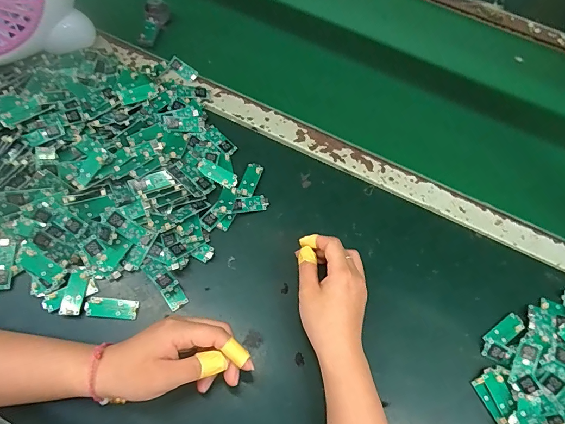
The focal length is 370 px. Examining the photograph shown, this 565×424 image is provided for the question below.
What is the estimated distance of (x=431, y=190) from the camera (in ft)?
1.578

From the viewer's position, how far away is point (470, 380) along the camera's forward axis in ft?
1.224

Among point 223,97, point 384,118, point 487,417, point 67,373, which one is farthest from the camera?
point 384,118

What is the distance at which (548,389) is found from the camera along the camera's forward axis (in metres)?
0.354

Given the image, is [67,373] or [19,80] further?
[19,80]

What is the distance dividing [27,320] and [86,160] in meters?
0.177

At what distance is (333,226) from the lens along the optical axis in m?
0.438

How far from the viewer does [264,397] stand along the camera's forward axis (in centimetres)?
35.1

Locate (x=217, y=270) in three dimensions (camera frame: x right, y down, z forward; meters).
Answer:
(-0.071, 0.065, 0.404)

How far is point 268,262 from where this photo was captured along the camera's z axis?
41.5 cm

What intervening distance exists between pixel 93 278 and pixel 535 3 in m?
0.933

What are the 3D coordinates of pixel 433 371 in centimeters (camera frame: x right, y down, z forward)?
(15.4, 16.2, 37.5)

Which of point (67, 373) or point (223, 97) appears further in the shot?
point (223, 97)

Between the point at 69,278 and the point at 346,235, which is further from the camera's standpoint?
the point at 346,235

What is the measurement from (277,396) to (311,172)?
0.857ft

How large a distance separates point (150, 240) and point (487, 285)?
0.383 metres

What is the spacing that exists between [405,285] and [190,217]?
0.254 metres

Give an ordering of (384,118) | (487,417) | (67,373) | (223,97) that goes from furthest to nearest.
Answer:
(384,118), (223,97), (487,417), (67,373)

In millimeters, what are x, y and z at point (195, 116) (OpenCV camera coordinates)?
(-114, -125, 484)

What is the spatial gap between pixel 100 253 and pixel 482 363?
41.2 cm

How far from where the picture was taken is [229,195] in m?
0.436

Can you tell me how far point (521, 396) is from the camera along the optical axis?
0.356 m

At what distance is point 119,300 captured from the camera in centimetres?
37.7
